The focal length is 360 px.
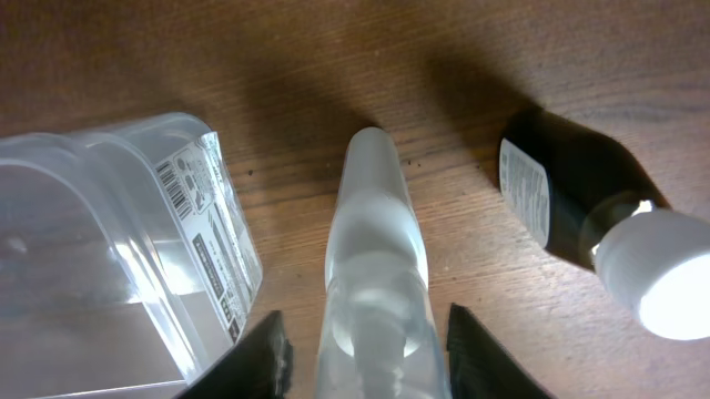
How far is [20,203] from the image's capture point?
215mm

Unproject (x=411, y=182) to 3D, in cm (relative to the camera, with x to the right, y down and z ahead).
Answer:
(3.3, -0.9, 19.8)

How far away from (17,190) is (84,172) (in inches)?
6.36

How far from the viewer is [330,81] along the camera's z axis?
0.18m

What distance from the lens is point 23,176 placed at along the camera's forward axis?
208 millimetres

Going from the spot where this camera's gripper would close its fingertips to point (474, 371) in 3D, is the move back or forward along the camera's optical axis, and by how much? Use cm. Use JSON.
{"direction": "back", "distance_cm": 2.7}

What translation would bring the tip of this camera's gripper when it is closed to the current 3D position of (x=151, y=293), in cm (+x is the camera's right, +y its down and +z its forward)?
(-6.7, -0.3, 2.4)

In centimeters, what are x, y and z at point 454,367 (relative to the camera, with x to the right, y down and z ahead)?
(2.3, 3.9, 8.2)

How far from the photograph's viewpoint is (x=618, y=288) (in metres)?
0.10

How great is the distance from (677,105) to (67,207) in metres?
0.34

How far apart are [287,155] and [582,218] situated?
0.14 m

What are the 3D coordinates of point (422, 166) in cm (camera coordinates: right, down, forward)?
(3.8, -1.7, 19.4)

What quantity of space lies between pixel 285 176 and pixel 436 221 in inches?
3.52

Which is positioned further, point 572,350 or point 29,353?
point 29,353

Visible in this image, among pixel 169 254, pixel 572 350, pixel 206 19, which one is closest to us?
pixel 169 254

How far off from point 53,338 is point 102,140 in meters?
0.23

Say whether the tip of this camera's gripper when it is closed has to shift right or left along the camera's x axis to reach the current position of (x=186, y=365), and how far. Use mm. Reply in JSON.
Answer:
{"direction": "left", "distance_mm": 60}

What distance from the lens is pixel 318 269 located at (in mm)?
226

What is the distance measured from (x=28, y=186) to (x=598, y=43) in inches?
12.43

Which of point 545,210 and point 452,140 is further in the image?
point 452,140

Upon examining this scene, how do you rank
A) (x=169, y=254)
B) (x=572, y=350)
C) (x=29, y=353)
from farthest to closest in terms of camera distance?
(x=29, y=353)
(x=572, y=350)
(x=169, y=254)

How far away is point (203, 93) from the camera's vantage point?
0.604 ft

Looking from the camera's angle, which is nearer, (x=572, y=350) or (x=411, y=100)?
(x=411, y=100)

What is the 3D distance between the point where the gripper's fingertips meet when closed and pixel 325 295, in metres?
0.14

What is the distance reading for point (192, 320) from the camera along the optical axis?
137 millimetres

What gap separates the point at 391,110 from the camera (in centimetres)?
18.3

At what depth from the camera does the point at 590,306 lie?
0.23 meters
